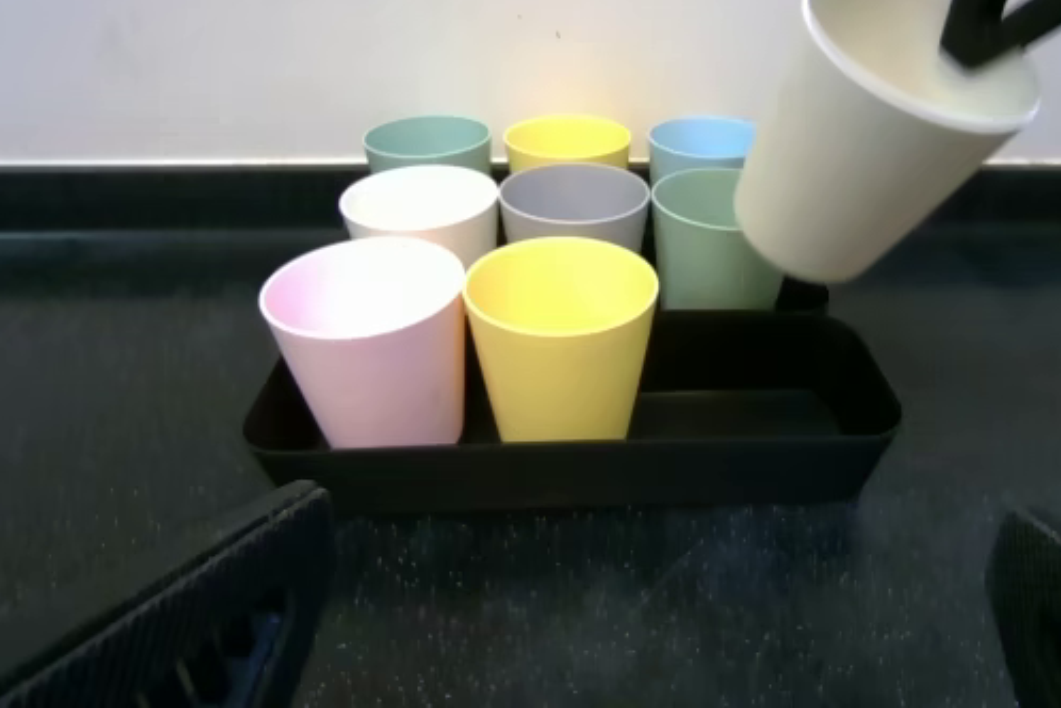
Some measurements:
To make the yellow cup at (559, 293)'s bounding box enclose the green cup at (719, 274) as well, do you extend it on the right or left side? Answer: right
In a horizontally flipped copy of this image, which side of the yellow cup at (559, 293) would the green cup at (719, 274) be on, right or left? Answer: left
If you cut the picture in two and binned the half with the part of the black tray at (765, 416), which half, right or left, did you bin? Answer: right
